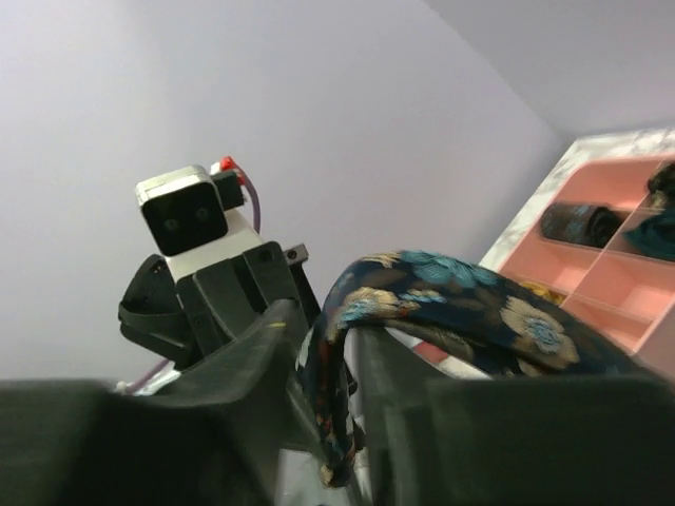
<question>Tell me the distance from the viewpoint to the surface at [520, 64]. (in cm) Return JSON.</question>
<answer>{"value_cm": 69.8}</answer>
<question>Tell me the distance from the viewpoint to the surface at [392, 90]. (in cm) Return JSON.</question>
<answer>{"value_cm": 72.6}</answer>
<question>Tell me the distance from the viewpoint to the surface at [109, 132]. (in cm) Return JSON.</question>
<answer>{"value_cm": 64.2}</answer>
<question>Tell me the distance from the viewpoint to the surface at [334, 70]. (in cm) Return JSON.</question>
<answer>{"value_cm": 70.0}</answer>
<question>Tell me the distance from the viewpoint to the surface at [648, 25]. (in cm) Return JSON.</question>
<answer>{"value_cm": 48.6}</answer>
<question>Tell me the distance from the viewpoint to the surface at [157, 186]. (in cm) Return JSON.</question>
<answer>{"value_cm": 22.5}</answer>
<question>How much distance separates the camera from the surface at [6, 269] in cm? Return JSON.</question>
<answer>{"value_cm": 64.0}</answer>
